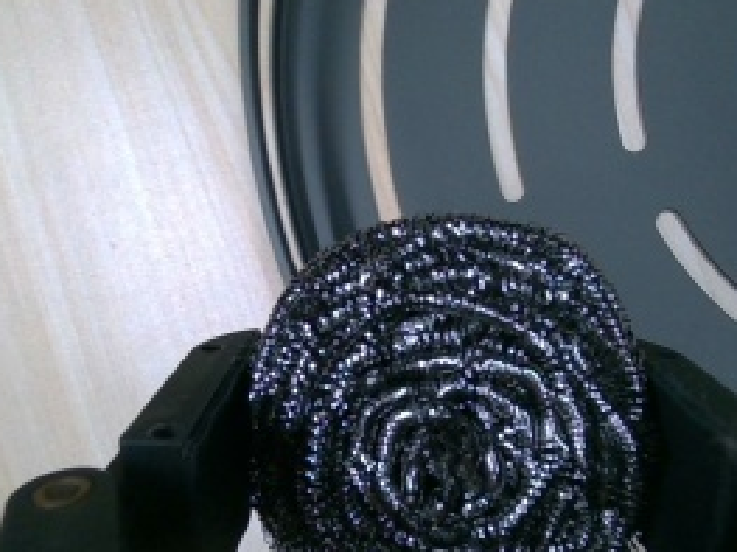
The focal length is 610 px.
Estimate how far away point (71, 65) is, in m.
0.21
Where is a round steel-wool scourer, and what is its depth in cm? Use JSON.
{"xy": [449, 385], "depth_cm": 7.7}
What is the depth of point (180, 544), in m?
0.07
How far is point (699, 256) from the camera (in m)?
0.19
